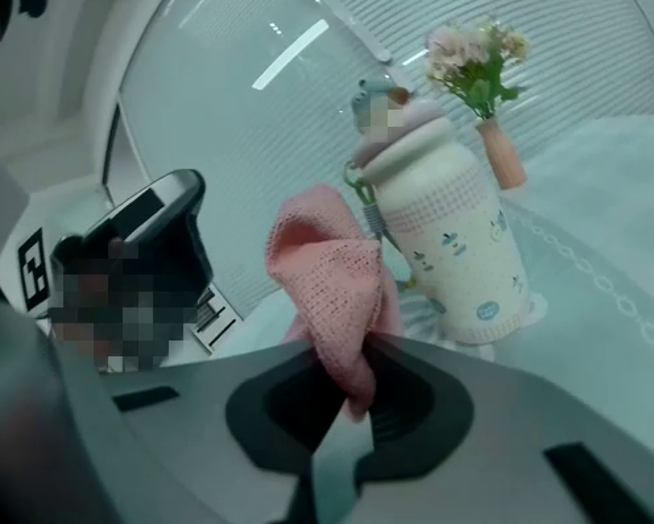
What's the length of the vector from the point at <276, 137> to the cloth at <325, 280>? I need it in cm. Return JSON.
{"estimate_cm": 59.9}
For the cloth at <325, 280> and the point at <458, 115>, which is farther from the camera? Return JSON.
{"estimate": "point at <458, 115>"}
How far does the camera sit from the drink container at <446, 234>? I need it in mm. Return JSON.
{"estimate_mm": 93}
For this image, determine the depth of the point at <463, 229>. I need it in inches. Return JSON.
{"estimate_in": 3.5}
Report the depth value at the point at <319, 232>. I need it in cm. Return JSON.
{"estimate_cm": 9.6}
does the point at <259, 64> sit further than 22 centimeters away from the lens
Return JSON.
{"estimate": true}
